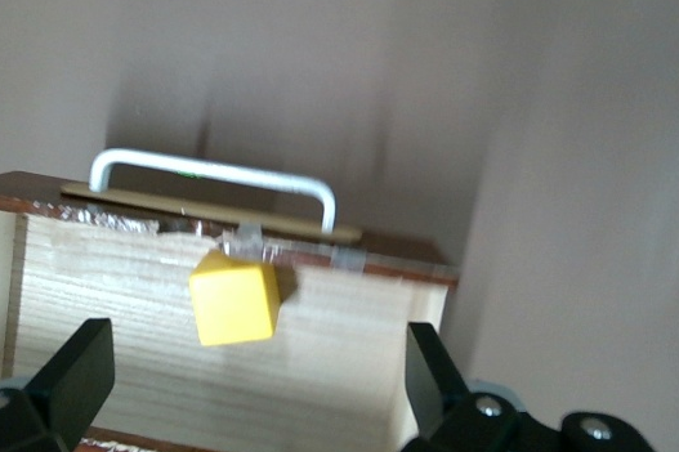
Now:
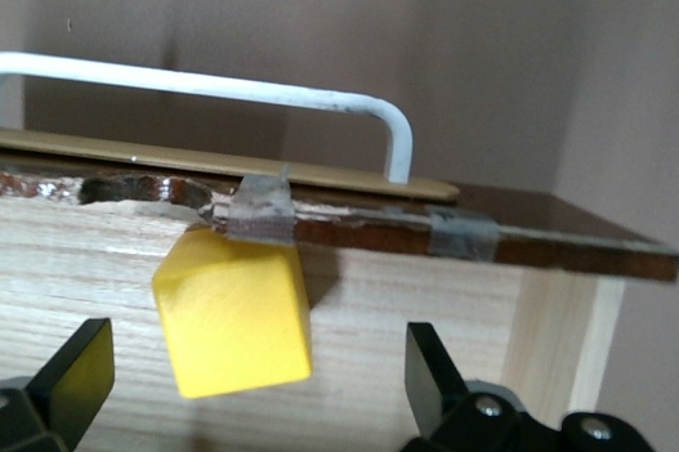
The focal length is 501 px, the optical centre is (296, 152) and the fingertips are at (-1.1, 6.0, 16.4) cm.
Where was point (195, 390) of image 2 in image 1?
[209, 341]
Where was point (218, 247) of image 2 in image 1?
[224, 262]
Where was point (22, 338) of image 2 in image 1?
[107, 312]
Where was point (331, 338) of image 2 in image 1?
[293, 322]
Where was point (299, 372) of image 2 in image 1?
[266, 334]
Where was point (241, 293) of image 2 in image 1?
[236, 288]
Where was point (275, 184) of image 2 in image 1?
[254, 230]
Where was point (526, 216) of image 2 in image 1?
[388, 252]
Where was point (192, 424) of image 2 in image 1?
[206, 373]
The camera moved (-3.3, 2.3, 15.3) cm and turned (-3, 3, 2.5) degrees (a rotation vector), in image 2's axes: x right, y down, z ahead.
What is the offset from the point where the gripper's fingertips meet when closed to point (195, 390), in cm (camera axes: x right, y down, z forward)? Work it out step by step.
In image 1: (209, 341)
Lens distortion: small
Corrected for the turn = (209, 341) rotated by (3, -3, -2.5) degrees = (191, 317)
Parallax in y = 317 − 390 = -73 px
Pixels from centre = 317 − 152 = 165 px
Depth = (focal length × move down − pixels from centre × move ahead) / parallax = (501 × 2.3 − 165 × 15.3) / (-73) = (1152.3 − 2524.5) / (-73) = -1372.2 / (-73) = 18.8 cm
Right of the camera = (x − centre x) × depth / focal length = (195 − 296) × 18.8 / 501 = -3.8 cm
Down from the camera = (y − centre y) × depth / focal length = (390 − 152) × 18.8 / 501 = 8.9 cm
Offset = (right, down, depth) − fingertips = (-3.8, 8.9, 18.8) − (-1.1, 6.0, 16.4) = (-2.7, 2.9, 2.4) cm
Would closing now pinch that exact spot? no
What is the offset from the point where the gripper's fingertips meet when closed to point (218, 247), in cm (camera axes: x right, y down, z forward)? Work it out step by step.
In image 1: (224, 262)
Lens distortion: small, but the parallax is too slight for a reliable depth
Depth by eye ≈ 18.5 cm
Right of the camera = (x − centre x) × depth / focal length = (218 − 296) × 18.5 / 501 = -2.9 cm
Down from the camera = (y − centre y) × depth / focal length = (247 − 152) × 18.5 / 501 = 3.5 cm
Offset = (right, down, depth) − fingertips = (-2.9, 3.5, 18.5) − (-1.1, 6.0, 16.4) = (-1.8, -2.5, 2.1) cm
Would closing now pinch that exact spot? no
